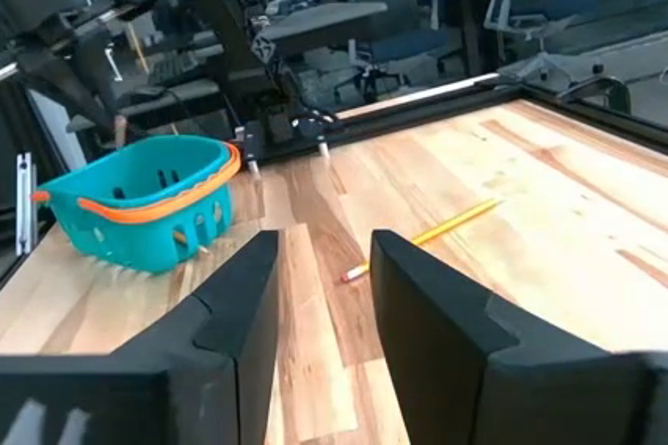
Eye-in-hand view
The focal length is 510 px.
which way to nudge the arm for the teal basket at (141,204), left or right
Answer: Left
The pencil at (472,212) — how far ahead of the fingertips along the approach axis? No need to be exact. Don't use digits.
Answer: Thirty-four centimetres
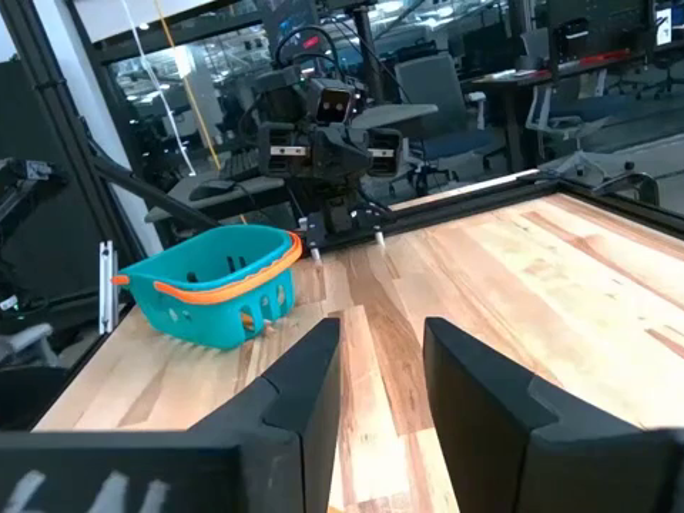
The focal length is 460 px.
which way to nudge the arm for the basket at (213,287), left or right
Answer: Left
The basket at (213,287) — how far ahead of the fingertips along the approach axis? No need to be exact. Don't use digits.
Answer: Thirty-three centimetres
